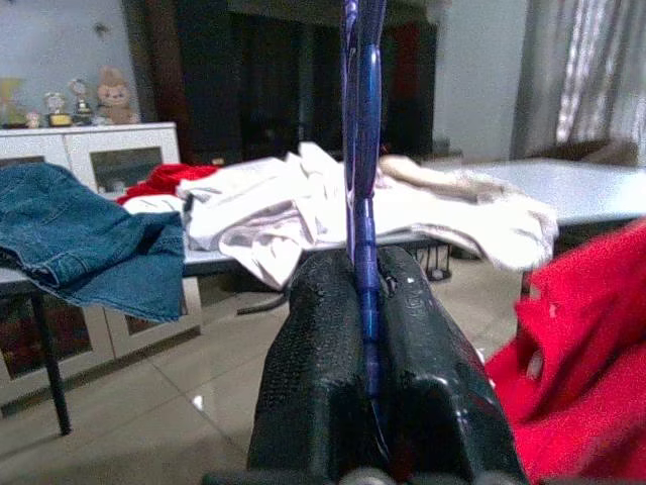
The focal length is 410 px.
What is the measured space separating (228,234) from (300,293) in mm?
500

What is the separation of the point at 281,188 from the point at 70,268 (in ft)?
0.92

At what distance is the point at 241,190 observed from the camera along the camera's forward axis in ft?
1.94

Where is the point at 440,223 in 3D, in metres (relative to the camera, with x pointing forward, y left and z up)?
(0.605, -0.169, 0.028)

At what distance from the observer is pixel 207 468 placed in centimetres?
105.0

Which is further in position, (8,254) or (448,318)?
(8,254)

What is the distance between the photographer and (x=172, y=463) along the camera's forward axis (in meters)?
1.07

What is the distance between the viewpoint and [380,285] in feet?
0.26

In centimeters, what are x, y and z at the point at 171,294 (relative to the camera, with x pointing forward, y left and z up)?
(50.8, 19.2, -6.4)

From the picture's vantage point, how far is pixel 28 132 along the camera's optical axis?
46.78 inches

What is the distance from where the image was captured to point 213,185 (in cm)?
64.1

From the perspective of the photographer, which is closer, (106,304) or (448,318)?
(448,318)

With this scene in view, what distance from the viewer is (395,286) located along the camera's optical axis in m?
0.07

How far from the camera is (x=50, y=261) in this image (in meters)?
0.49

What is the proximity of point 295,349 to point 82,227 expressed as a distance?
0.63m

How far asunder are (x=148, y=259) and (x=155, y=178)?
334 millimetres

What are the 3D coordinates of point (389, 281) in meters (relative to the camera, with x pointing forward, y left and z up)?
(0.076, -0.012, -0.007)

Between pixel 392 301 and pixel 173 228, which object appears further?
pixel 173 228

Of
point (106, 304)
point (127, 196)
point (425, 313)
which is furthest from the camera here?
point (127, 196)

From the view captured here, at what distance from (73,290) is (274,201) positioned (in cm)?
26.7

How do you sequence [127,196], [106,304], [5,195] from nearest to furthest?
[106,304]
[5,195]
[127,196]

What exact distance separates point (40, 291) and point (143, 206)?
0.633 ft

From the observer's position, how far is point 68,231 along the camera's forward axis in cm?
57.7
